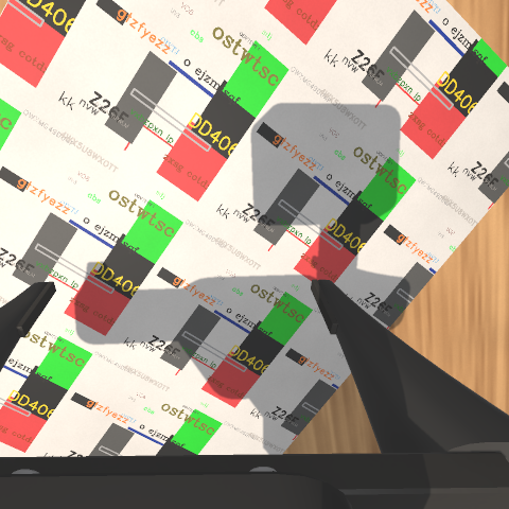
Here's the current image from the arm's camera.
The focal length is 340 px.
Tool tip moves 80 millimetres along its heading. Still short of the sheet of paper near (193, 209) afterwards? no
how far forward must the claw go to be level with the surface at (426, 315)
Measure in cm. 4 centimetres
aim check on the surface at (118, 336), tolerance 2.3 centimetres no
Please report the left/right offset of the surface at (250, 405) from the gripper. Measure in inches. right: 1 inch
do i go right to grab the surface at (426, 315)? yes
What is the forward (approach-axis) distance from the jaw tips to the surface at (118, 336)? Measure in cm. 2 centimetres
